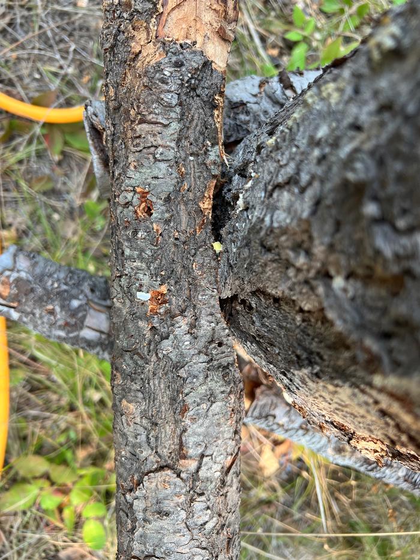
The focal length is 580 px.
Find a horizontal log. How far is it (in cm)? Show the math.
Position in the image: (236, 113)
Edge pixels: (90, 149), (319, 74)
Span in pixels = √((319 - 90)² + (149 - 74)²) = 241 px
Actual span ≈ 25.3 cm
Depth = focal length × actual span / span in pixels = 580 × 25.3 / 241 = 60.9 cm
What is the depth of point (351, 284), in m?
0.37
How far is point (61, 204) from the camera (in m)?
0.90
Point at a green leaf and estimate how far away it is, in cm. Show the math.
Position in the image: (31, 466)
Edge pixels: (13, 466), (49, 465)
Span in pixels = √((49 - 13)² + (466 - 465)²) = 36 px
Actual span ≈ 5.3 cm
Depth = focal length × actual span / span in pixels = 580 × 5.3 / 36 = 85.4 cm
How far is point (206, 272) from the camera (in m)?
0.51
